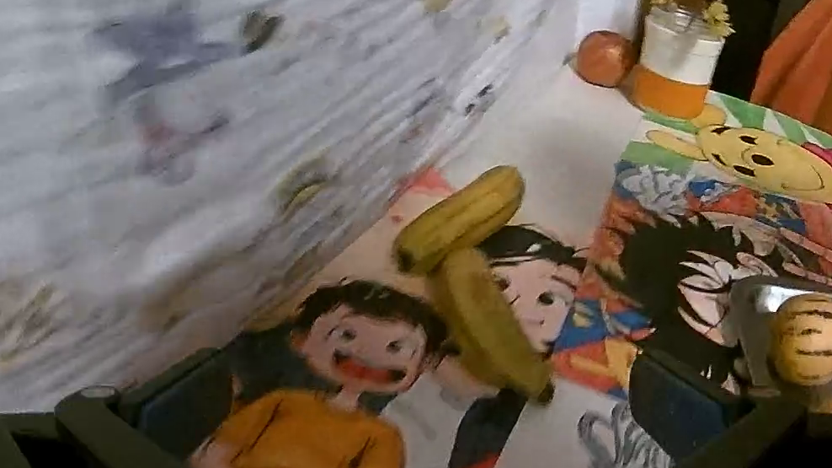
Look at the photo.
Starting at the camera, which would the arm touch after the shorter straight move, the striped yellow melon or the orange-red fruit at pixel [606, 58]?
the striped yellow melon

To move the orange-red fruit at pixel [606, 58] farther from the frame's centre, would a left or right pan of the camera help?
left

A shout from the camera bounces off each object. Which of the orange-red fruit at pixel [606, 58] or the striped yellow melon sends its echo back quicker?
the striped yellow melon

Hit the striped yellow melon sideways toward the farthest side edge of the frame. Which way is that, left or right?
left

